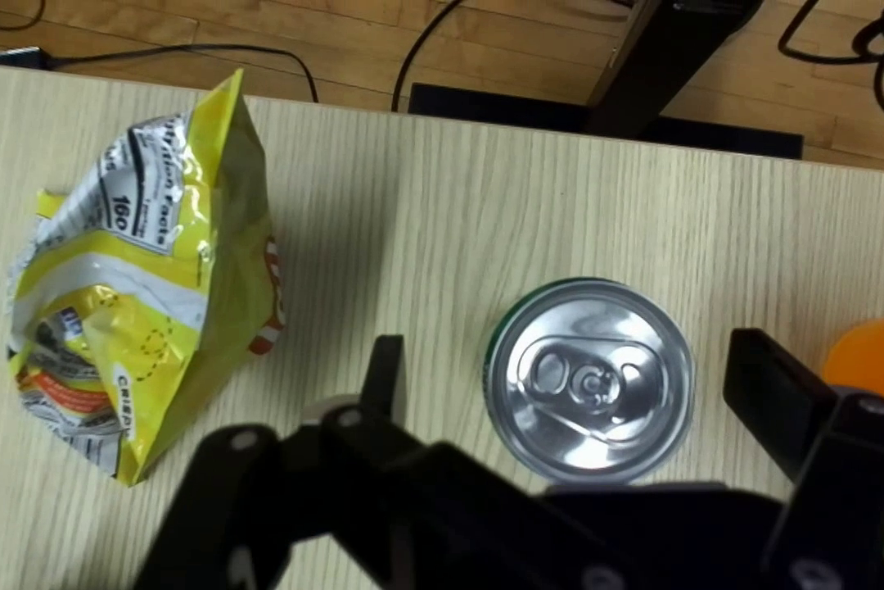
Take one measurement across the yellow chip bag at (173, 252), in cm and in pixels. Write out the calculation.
Physical span ~ 12.3 cm
Endpoints: (23, 406), (265, 158)
Span in the image = sqrt((265 - 23)**2 + (406 - 158)**2) = 347 px
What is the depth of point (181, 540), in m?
0.086
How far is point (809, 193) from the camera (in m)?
0.267
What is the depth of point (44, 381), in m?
0.205
